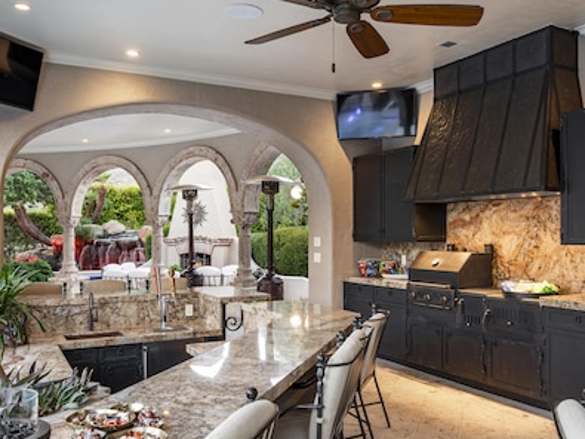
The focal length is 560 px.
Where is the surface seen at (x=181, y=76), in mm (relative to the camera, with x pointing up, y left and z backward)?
(1551, 1200, -6204)

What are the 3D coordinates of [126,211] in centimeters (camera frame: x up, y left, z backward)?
(25, 532, -1831)

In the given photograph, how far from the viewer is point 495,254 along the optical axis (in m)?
5.76

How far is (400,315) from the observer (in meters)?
6.04

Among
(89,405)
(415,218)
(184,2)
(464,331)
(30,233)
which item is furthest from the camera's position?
(30,233)

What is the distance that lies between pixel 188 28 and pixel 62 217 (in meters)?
8.61

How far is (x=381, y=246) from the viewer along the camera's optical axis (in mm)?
7344

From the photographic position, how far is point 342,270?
23.2 ft

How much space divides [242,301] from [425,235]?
2.52 meters

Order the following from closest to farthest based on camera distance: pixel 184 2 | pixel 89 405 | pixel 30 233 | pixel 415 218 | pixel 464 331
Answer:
pixel 89 405
pixel 184 2
pixel 464 331
pixel 415 218
pixel 30 233

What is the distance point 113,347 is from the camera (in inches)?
175

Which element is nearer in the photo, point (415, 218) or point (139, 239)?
point (415, 218)

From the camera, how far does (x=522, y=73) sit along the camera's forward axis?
16.5ft

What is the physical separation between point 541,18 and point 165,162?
8383mm

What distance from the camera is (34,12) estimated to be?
4625mm

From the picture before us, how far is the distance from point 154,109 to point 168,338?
115 inches

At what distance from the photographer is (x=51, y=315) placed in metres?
4.63

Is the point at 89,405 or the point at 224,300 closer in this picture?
the point at 89,405

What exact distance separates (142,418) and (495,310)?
3854mm

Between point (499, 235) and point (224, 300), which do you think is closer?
point (224, 300)

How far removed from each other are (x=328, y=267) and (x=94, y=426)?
538 cm

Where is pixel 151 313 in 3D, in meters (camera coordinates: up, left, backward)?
(-0.83, 1.24, -4.98)

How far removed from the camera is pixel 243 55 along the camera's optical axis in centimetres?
559
